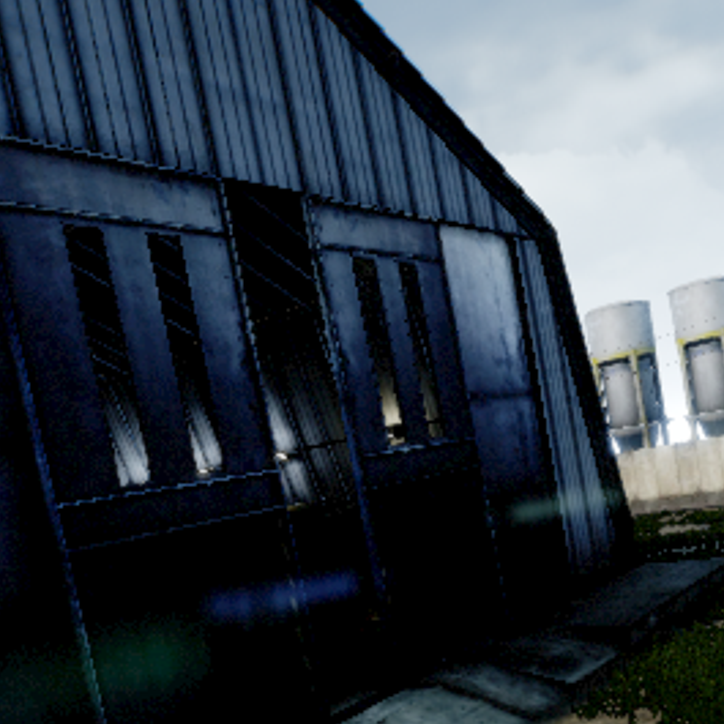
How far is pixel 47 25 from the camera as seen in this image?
15.7 metres

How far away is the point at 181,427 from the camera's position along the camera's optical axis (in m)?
15.5

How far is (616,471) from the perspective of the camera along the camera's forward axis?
90.6ft

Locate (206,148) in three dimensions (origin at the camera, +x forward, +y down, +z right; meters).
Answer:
(17.70, -3.69, -2.76)

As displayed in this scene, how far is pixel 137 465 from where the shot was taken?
42406 millimetres

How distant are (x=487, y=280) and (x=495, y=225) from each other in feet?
5.99

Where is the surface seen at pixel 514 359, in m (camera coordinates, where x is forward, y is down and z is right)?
(24.72, 0.08, 4.37)

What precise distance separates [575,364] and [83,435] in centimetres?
1743

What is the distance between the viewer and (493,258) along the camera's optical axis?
81.6ft

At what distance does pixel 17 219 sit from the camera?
14224 millimetres

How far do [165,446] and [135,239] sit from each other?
348 centimetres

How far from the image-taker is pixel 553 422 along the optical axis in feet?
84.4

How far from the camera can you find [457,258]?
925 inches

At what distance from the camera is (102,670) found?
13.2 meters

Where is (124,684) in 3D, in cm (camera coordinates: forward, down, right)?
(1332, 507, -369)

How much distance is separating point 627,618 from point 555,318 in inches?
399
